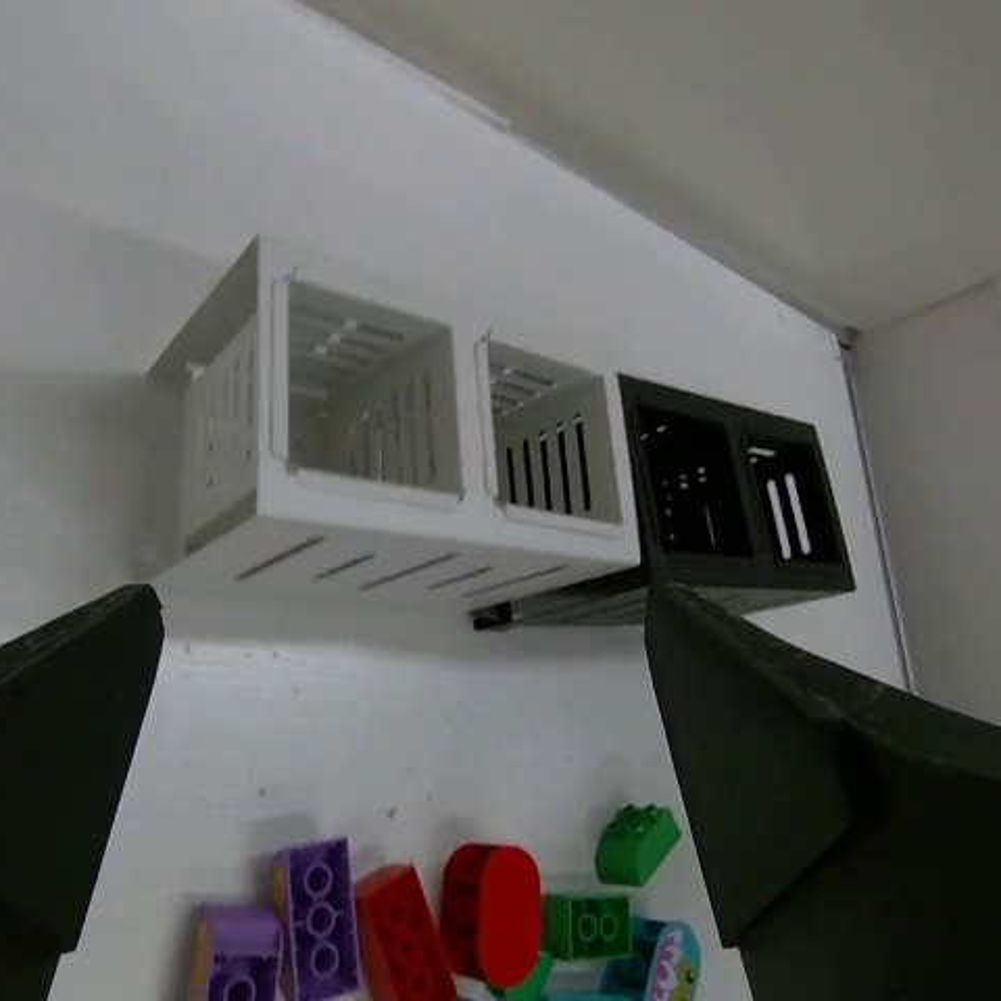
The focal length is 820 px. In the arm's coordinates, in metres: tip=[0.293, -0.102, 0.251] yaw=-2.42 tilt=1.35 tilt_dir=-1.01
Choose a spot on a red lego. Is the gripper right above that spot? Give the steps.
Red lego: pixel (403, 958)
Where the gripper would land: (76, 745)
Error right in the image ≈ 0.153 m
Error up in the image ≈ -0.084 m
Image right, in the arm's axes = (cos(yaw), sin(yaw)) = (cos(-2.42), sin(-2.42)) = (-0.751, -0.661)
Image up, in the arm's axes = (-sin(yaw), cos(yaw)) = (0.661, -0.751)
Move = error right × image right + error up × image up = 0.153 × (-0.751, -0.661) + (-0.084) × (0.661, -0.751) = (-0.170, -0.038) m
New position = tip + move = (0.293, -0.102) + (-0.170, -0.038) = (0.123, -0.140) m
Distance to move = √((-0.170)² + (-0.038)²) = 0.174 m
Lined up (within 0.02 m)? 0.174 ≥ 0.02, so no
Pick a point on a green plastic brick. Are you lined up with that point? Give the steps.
Green plastic brick: pixel (643, 835)
Where the gripper would land: (76, 745)
Error right in the image ≈ 0.307 m
Error up in the image ≈ -0.031 m
Image right, in the arm's axes = (cos(yaw), sin(yaw)) = (cos(-2.42), sin(-2.42)) = (-0.751, -0.661)
Image up, in the arm's axes = (-sin(yaw), cos(yaw)) = (0.661, -0.751)
Move = error right × image right + error up × image up = 0.307 × (-0.751, -0.661) + (-0.031) × (0.661, -0.751) = (-0.251, -0.180) m
New position = tip + move = (0.293, -0.102) + (-0.251, -0.180) = (0.042, -0.282) m
Distance to move = √((-0.251)² + (-0.180)²) = 0.309 m
Lined up (within 0.02 m)? 0.309 ≥ 0.02, so no
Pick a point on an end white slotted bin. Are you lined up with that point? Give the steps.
End white slotted bin: pixel (384, 453)
Where the gripper would land: (76, 745)
Error right in the image ≈ 0.095 m
Error up in the image ≈ 0.127 m
Image right, in the arm's axes = (cos(yaw), sin(yaw)) = (cos(-2.42), sin(-2.42)) = (-0.751, -0.661)
Image up, in the arm's axes = (-sin(yaw), cos(yaw)) = (0.661, -0.751)
Move = error right × image right + error up × image up = 0.095 × (-0.751, -0.661) + 0.127 × (0.661, -0.751) = (0.013, -0.158) m
New position = tip + move = (0.293, -0.102) + (0.013, -0.158) = (0.306, -0.260) m
Distance to move = √(0.013² + (-0.158)²) = 0.159 m
Lined up (within 0.02 m)? 0.159 ≥ 0.02, so no
